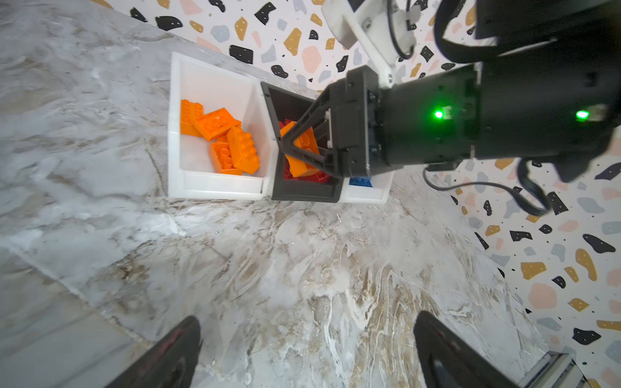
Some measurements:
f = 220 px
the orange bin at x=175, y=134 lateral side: left
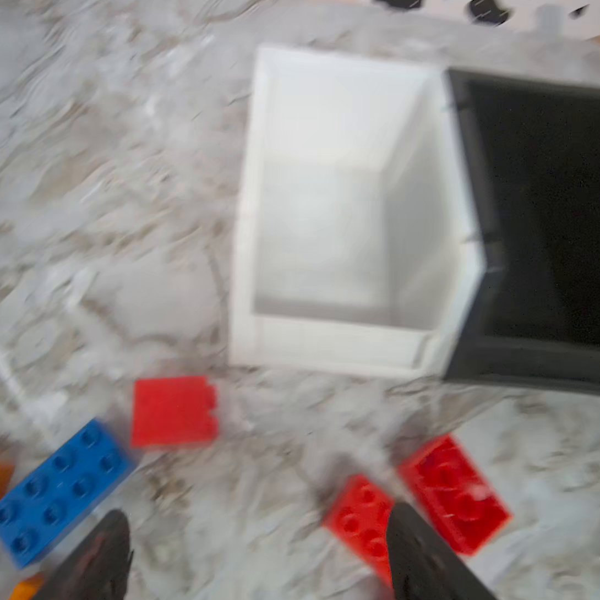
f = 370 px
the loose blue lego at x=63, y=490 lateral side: left
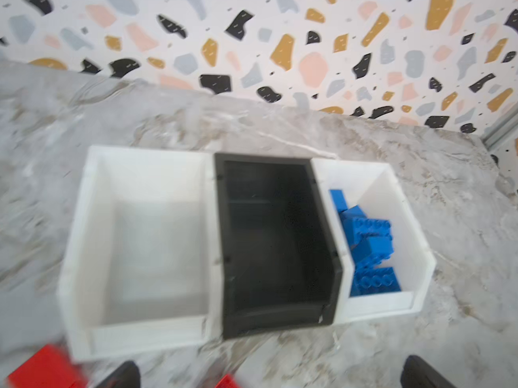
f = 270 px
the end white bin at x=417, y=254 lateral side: right
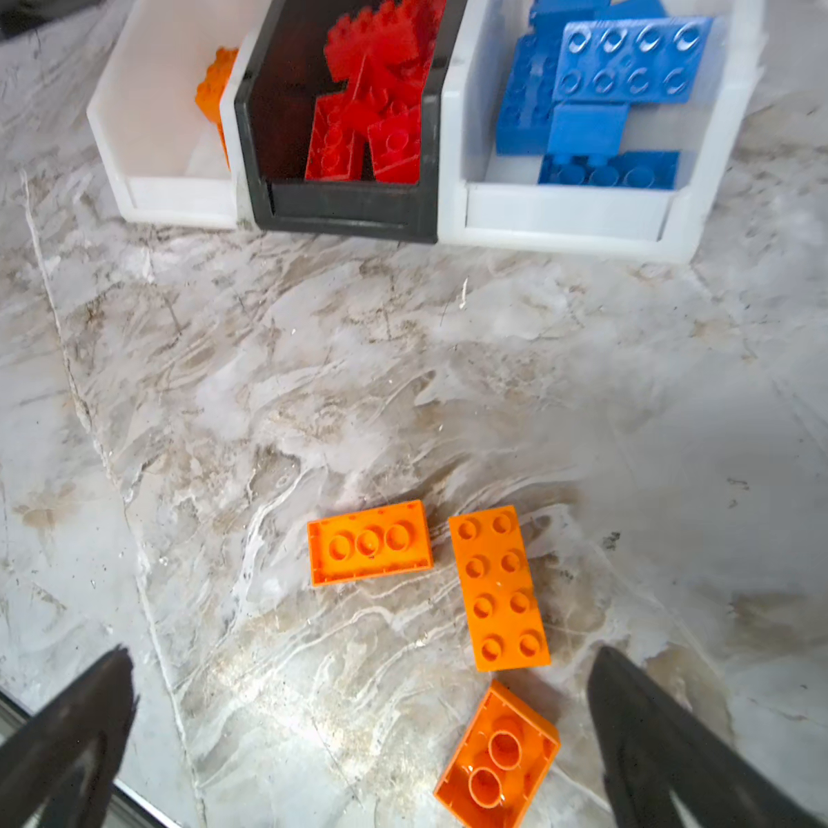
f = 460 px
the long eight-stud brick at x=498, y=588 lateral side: right
